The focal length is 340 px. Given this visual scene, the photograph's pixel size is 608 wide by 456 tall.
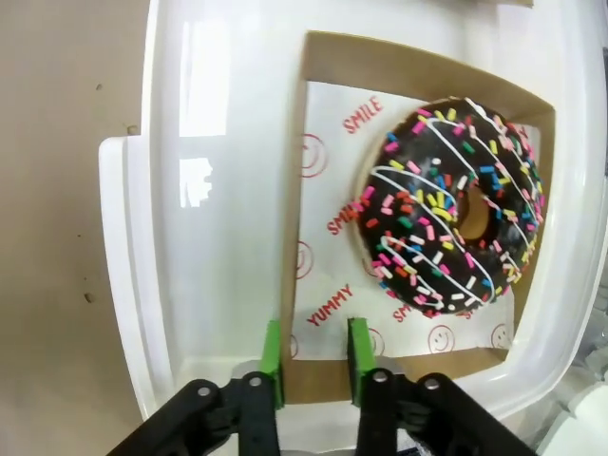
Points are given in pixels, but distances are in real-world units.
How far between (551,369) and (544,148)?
193 millimetres

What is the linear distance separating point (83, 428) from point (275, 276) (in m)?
0.16

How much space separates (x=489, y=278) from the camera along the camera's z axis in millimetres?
130

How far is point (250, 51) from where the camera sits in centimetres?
12.5

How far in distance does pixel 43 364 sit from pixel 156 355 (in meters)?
0.09

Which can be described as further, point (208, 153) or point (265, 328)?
point (265, 328)

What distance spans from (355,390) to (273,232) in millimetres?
73

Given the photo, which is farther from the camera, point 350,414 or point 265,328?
point 350,414

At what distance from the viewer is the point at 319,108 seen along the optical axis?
13.4cm

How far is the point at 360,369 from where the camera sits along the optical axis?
0.363 feet

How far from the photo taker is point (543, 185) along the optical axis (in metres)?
0.14

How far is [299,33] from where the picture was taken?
5.02 inches

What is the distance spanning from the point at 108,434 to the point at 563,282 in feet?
1.10

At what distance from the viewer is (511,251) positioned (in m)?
0.13

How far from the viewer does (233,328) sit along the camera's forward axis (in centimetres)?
15.4

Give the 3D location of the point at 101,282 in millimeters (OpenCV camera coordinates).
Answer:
(-95, 22, 140)

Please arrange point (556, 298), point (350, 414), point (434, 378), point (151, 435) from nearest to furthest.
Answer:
1. point (151, 435)
2. point (434, 378)
3. point (350, 414)
4. point (556, 298)

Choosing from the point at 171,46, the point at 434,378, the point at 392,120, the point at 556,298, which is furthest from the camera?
the point at 556,298

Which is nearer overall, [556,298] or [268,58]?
[268,58]

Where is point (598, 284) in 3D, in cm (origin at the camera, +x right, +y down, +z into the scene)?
(23.1, 3.9, 19.6)

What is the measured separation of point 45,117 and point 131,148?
0.06m

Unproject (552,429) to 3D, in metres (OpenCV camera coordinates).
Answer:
(0.344, 0.270, 0.327)

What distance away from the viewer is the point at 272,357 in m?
0.12
